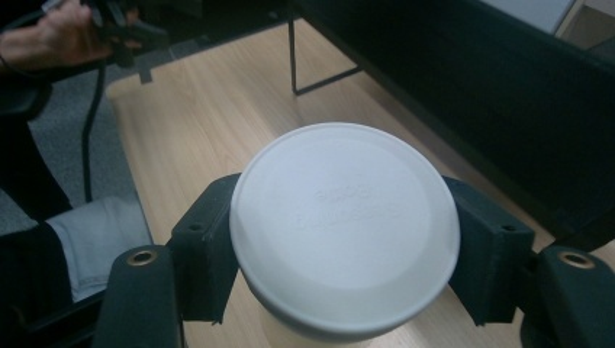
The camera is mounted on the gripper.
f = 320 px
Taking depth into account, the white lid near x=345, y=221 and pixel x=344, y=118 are 491 mm apart.
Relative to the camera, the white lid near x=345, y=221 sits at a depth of 85 mm.
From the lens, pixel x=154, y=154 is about 523 mm away.
